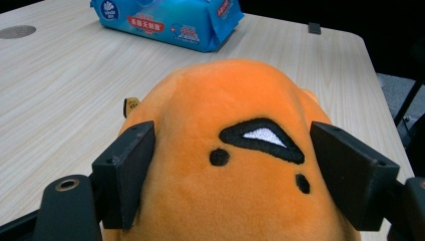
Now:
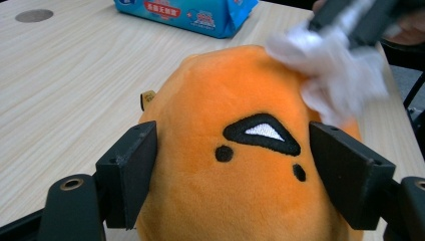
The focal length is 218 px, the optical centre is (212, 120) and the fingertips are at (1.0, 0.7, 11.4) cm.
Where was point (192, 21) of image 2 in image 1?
[176, 35]
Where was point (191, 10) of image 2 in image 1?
[175, 25]
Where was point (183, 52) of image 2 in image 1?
[167, 67]
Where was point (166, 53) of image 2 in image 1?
[149, 68]
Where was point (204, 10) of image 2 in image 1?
[188, 24]
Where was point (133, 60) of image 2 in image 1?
[114, 76]
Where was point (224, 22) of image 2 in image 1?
[208, 36]
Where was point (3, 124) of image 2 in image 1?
out of view
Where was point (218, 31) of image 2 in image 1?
[202, 45]
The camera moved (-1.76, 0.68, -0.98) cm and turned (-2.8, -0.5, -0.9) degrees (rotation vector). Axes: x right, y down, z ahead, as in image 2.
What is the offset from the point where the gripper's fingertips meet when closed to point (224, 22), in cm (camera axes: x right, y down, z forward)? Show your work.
Match in image 1: (208, 36)
Lens distortion: small
Corrected for the turn = (208, 36) rotated by (2.8, 0.5, 0.9) degrees = (211, 23)
Parallax in x = 211 - 224 = -13 px
Pixels from centre = 211 - 212 = -1 px
Depth = (focal length * move right - pixels from centre * move ahead) / parallax = (218 * (-1.76) - (-1) * (-0.98)) / (-13) = (-383.68 - 0.98) / (-13) = -384.66 / (-13) = 29.6 cm
Right of the camera = (x - centre x) * depth / focal length = (224 - 212) * 29.6 / 218 = 1.6 cm
Down from the camera = (y - centre y) * depth / focal length = (22 - 120) * 29.6 / 218 = -13.3 cm
Offset = (right, down, depth) - fingertips = (1.6, -13.3, 29.6) - (1.0, 0.7, 11.4) = (0.6, -14.0, 18.2) cm
Would closing now pinch that exact spot? no
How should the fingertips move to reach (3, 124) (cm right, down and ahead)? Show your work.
Match in image 1: out of view, so can't triangulate
Depth ≈ 19.0 cm
Right of the camera ≈ -18.4 cm
Down from the camera ≈ 0.3 cm
Offset = (right, down, depth) - fingertips = (-18.4, 0.3, 19.0) - (1.0, 0.7, 11.4) = (-19.4, -0.4, 7.6) cm
Would closing now pinch that exact spot? no
